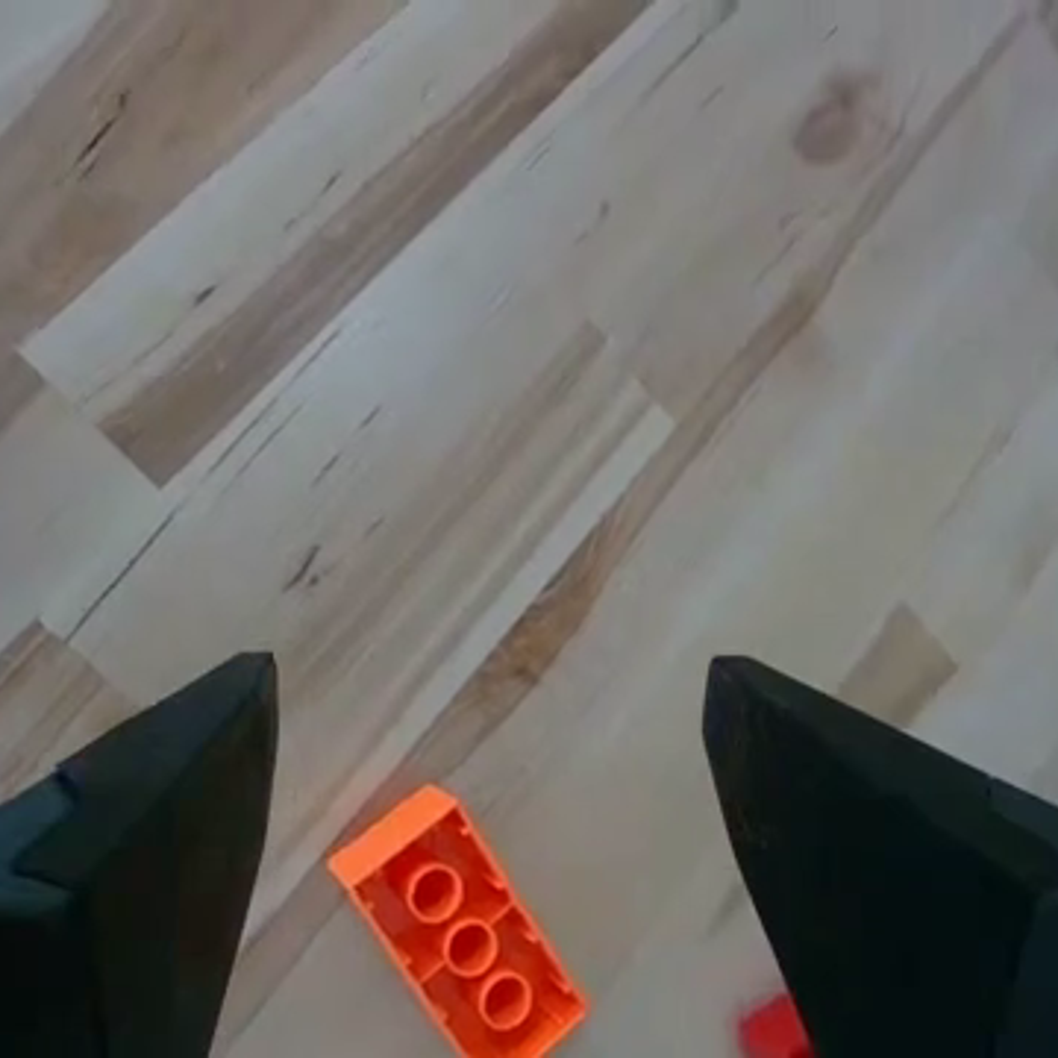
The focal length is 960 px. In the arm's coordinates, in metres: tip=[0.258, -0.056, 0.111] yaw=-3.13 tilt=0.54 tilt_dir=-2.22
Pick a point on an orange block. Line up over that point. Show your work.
Orange block: at (418, 871)
Going straight down, the gripper lands at: (281, 650)
Offset right in the image ≈ 0.026 m
Offset up in the image ≈ -0.049 m
Image right, in the arm's axes = (cos(yaw), sin(yaw)) = (cos(-3.13), sin(-3.13)) = (-1.000, -0.012)
Image up, in the arm's axes = (-sin(yaw), cos(yaw)) = (0.012, -1.000)
Move = offset right × image right + offset up × image up = 0.026 × (-1.000, -0.012) + (-0.049) × (0.012, -1.000) = (-0.027, 0.049) m
Target = tip + move = (0.258, -0.056) + (-0.027, 0.049) = (0.231, -0.007) m
Length of the move = √((-0.027)² + 0.049²) = 0.056 m
Lined up before moving (within 0.02 m)? 0.056 ≥ 0.02, so no
